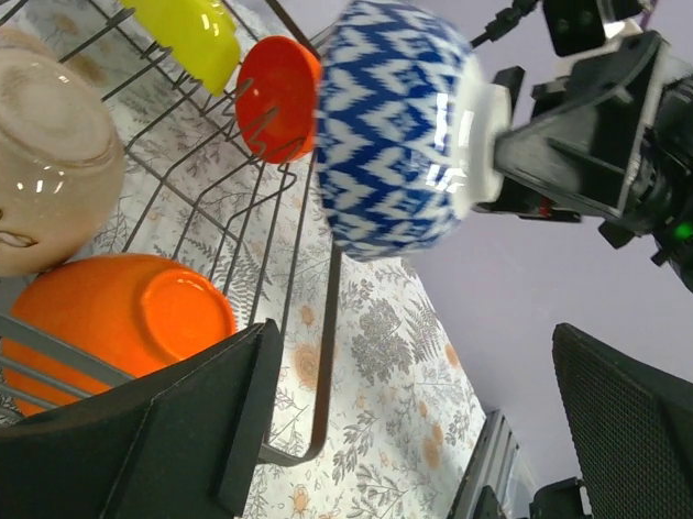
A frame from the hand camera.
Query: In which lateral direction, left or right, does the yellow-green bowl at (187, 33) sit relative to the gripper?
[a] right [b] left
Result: [b]
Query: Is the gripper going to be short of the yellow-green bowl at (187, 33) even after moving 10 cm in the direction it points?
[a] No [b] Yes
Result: [b]
